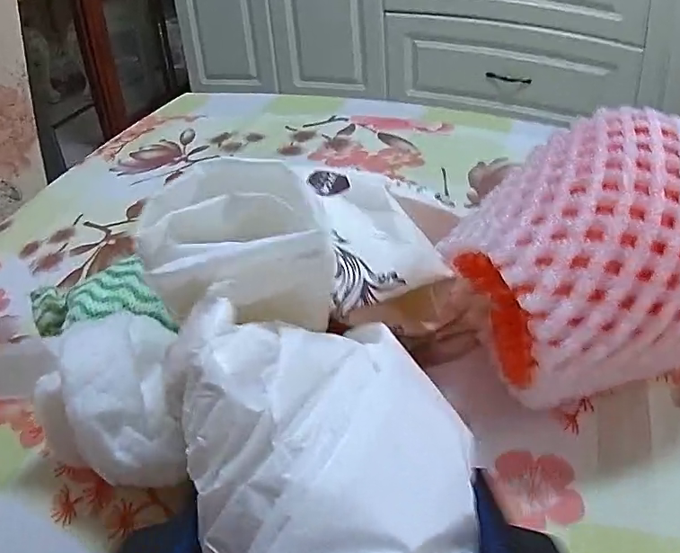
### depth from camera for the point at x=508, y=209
About 0.15 m.

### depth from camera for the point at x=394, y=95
About 1.64 m.

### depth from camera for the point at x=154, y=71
About 2.02 m.

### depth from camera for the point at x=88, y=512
About 0.15 m.

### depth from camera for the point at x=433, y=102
About 1.60 m.

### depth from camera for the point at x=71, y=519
About 0.14 m.

